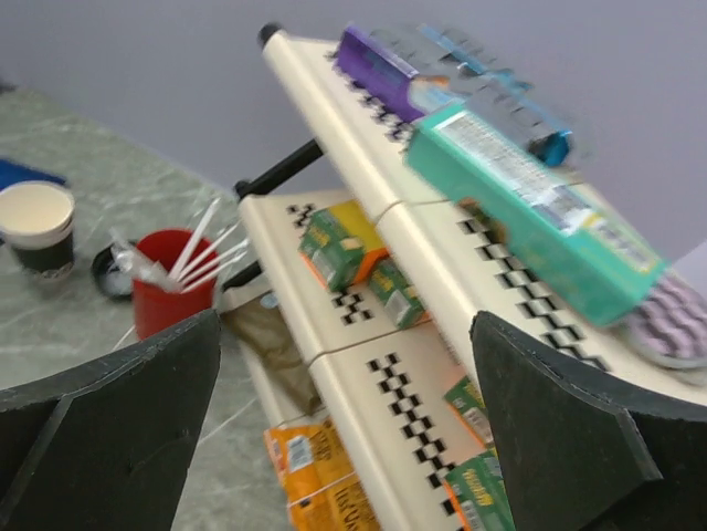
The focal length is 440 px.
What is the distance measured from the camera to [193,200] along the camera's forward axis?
2.664ft

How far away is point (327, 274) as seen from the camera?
0.49 metres

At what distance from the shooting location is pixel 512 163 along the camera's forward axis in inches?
11.77

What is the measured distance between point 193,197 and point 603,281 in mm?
734

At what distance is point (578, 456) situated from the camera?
0.07m

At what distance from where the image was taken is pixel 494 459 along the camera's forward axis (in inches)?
14.06

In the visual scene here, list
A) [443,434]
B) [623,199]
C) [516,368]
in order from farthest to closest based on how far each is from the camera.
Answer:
[623,199]
[443,434]
[516,368]

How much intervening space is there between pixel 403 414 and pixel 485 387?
32.1 cm

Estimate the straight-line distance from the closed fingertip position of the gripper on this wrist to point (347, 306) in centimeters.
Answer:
34.4

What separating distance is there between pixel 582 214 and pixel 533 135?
109 mm

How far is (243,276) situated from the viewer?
706 mm

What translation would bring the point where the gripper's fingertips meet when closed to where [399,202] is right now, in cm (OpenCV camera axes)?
(3.1, -5.9, 14.9)

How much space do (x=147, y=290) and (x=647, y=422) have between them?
537 mm

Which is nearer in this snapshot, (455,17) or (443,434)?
(443,434)

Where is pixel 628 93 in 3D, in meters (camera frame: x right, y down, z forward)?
(0.327, -0.207, 0.527)

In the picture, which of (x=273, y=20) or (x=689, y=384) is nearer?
(x=689, y=384)

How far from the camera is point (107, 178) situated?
0.78 m

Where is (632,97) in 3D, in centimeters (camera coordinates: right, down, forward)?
(33.3, -20.2, 52.8)

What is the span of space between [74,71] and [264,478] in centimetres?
77.8

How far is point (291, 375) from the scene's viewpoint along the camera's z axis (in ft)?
2.00

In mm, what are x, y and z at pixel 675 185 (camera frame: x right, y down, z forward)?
(424, -105, 581)

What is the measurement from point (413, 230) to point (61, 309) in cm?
56.5

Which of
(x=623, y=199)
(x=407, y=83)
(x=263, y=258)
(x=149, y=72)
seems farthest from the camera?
(x=149, y=72)

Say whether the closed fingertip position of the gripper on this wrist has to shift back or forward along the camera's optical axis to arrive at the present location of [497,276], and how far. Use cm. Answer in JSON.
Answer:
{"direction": "forward", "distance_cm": 13.8}

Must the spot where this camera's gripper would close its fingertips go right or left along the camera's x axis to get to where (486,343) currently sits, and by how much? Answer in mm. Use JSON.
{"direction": "right", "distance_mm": 43}

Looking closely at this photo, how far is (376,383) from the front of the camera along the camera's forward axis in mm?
444

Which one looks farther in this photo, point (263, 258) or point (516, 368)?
point (263, 258)
